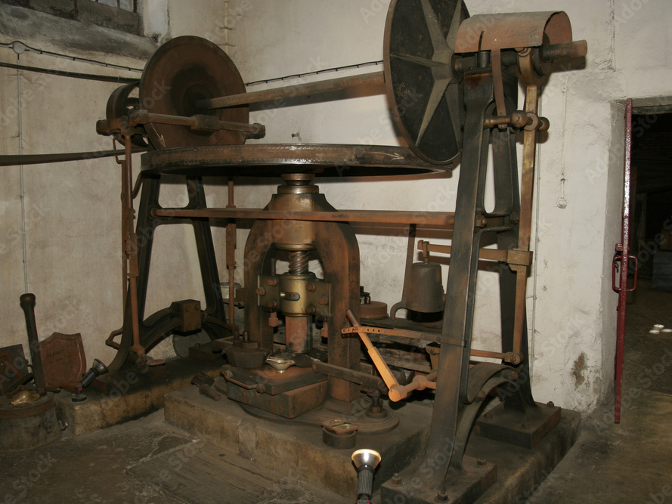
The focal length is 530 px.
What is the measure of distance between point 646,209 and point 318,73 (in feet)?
27.2

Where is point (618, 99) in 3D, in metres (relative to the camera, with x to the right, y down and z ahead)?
(1.42, -0.77, 2.67)

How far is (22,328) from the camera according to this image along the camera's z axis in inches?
123

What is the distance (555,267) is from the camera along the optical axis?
2903mm

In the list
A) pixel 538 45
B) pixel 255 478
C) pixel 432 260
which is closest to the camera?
pixel 538 45

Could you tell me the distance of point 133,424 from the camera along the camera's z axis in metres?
3.02

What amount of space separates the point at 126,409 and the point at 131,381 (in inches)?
6.8

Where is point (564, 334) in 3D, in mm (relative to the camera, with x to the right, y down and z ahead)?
(1247, 450, 2900)

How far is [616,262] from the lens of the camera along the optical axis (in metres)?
2.91

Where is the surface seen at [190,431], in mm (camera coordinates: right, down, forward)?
(-790, 970, 2833)

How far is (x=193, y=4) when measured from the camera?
4.01 m

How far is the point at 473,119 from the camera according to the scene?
211cm

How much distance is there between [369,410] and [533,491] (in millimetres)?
790

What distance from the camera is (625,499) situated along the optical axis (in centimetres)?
226

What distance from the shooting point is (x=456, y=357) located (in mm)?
1942

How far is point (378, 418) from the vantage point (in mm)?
2450

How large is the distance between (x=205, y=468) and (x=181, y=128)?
1.95 metres

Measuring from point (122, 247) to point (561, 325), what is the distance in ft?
8.45

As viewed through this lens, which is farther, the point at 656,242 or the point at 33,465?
the point at 656,242

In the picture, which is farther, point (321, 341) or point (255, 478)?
point (321, 341)

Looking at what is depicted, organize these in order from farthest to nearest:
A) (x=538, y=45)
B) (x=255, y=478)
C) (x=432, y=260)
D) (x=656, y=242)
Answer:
(x=656, y=242) → (x=432, y=260) → (x=255, y=478) → (x=538, y=45)

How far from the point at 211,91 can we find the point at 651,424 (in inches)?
132

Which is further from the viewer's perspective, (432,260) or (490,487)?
(432,260)
